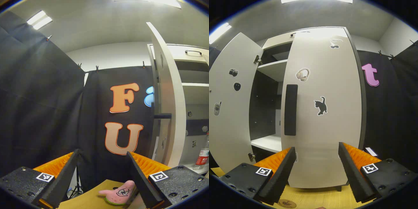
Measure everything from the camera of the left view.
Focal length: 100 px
* **front-most of point [103, 89], point [49, 81]:** Point [49, 81].
* **measured depth of point [99, 72]:** 1113 mm.
* **3D dist point [97, 152] to point [90, 29]:** 2198 mm.
* **proximity winner point [90, 29] vs point [82, 147]:** Point [82, 147].
